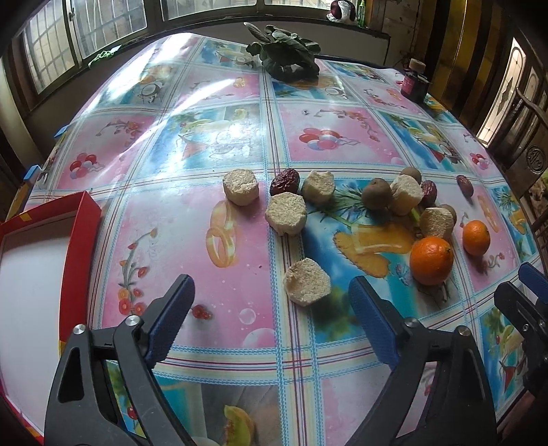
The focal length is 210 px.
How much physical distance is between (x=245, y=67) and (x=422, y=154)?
14.08 inches

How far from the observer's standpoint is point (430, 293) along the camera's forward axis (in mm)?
119

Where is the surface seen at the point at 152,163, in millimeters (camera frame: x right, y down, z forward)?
(-126, -64, 190)

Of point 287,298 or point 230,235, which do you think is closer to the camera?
point 287,298

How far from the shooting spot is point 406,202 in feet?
0.46

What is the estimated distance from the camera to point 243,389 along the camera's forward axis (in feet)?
0.30

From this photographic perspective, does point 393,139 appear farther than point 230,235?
Yes

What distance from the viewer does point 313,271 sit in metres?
0.12

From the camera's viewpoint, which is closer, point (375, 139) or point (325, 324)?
point (325, 324)

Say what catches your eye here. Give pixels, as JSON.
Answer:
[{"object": "red-rimmed tray", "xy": [82, 219]}]

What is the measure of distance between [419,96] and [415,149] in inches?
9.05

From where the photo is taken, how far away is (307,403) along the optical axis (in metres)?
0.09

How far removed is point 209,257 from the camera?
13.6 centimetres

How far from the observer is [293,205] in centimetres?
13.6

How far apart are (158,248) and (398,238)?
7.21 inches

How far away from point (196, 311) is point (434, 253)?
0.511 feet

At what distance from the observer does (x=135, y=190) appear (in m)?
0.17

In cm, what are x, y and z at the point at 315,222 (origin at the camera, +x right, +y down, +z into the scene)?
(3.2, -0.1, 15.1)
